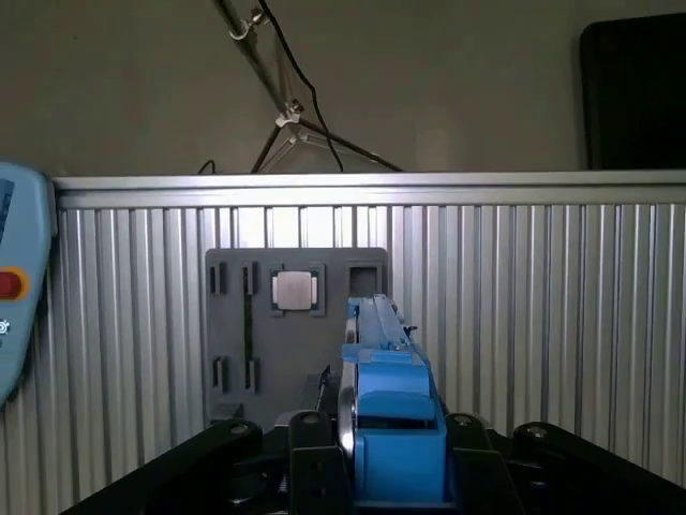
| farther target (the spot at (249, 70), the disk located at (392, 430)) | spot at (249, 70) |
| farther object (the spot at (526, 170) | the spot at (87, 488)) | spot at (526, 170) |
| the spot at (558, 157) camera distance (metres) | 1.26 |
| camera-to-spot at (155, 52) distance (metres) | 1.28 |
| farthest of the spot at (580, 412) and the spot at (528, 116) | spot at (528, 116) |
| the disk located at (392, 430) to the spot at (558, 157) dist (metres) | 1.37 |
| distance between the spot at (526, 170) and the spot at (249, 70) (metres) | 0.90 |
